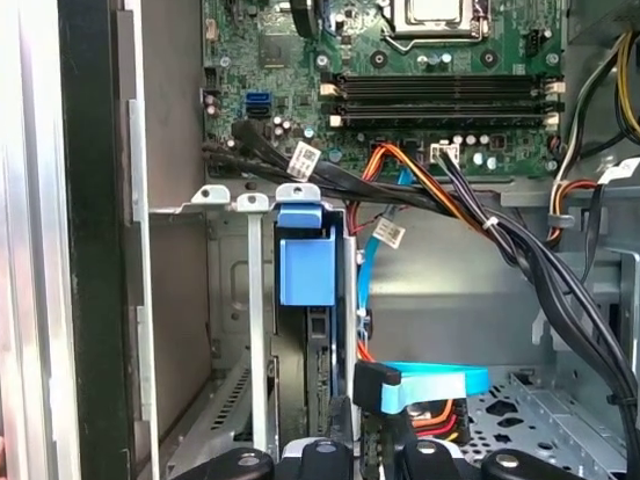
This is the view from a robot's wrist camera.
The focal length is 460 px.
Depth check: which is nearer the camera, the spot at 217,434 or the spot at 30,386? Answer: The spot at 217,434.
Which one is deeper in the image, the spot at 92,299 or the spot at 489,242? Answer: The spot at 489,242.
Is the spot at 231,132 nearer to the point the photo was taken from than the spot at 376,348? Answer: Yep.
the spot at 424,320 further than 70 cm from cam Answer: Nope.
Kindly provide the distance between the spot at 30,386 and the spot at 231,132. Use cm. Answer: About 25.3 cm.
